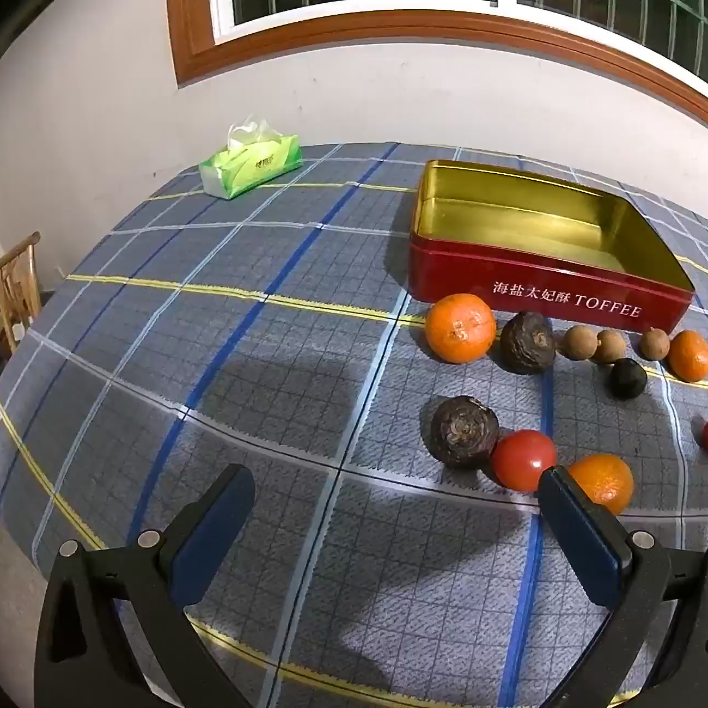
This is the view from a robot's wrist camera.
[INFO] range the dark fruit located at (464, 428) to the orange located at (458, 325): 58 mm.
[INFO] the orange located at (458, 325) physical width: 41 mm.
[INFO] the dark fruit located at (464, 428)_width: 33 mm.
